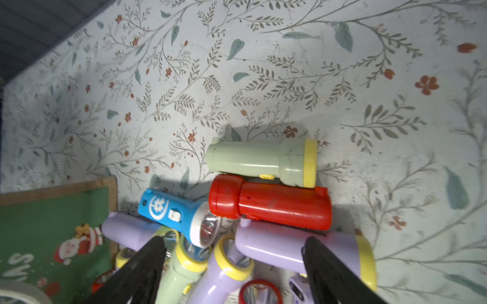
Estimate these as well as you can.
What is the true 3D distance from the blue flashlight seen at (185, 215) to the red flashlight seen at (293, 206)?
=> 11.9 cm
How far is the red flashlight seen at (293, 206) from me, looking through this camera?
=> 16.2 cm
Roughly how long would you say the red flashlight seen at (293, 206) is?
=> 11.8 cm
